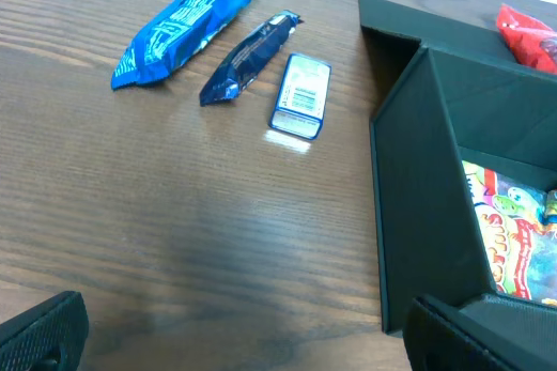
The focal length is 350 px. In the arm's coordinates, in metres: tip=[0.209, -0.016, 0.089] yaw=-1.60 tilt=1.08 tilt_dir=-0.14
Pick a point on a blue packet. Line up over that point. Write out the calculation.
Blue packet: pixel (246, 60)
Where the gripper would land: (202, 366)
Error right in the picture ≈ 0.017 m
Error up in the picture ≈ 0.218 m
Picture right, in the arm's axes = (cos(yaw), sin(yaw)) = (cos(-1.60), sin(-1.60)) = (-0.029, -1.000)
Picture up, in the arm's axes = (-sin(yaw), cos(yaw)) = (1.000, -0.029)
Move = error right * picture right + error up * picture up = 0.017 * (-0.029, -1.000) + 0.218 * (1.000, -0.029) = (0.218, -0.023) m
Target = tip + move = (0.209, -0.016) + (0.218, -0.023) = (0.427, -0.039) m
Length of the move = sqrt(0.218^2 + (-0.023)^2) = 0.219 m
Already lined up (within 0.02 m)? 0.219 >= 0.02, so no
